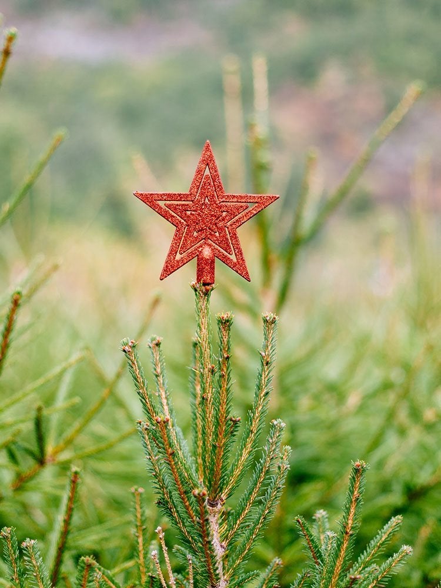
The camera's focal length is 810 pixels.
The distance from the camera to the red glitter star located at (206, 221) is 34.8 in.
Measured from the camera, the brown twig located at (64, 525) is 35.1 in away.
Seen from the camera, the pine branch located at (206, 374) lies at a depth of 31.5 in.
Straight-line distance, the red glitter star located at (206, 221) to the pine branch located at (206, 374): 7.0 in.
distance from the spot at (207, 387) to the spot at (192, 210) is roughly 7.9 in
The range from the camera to the spot at (196, 249) is 34.7 in.
The distance from the brown twig located at (64, 525) to the spot at (203, 274) is 12.5 in.
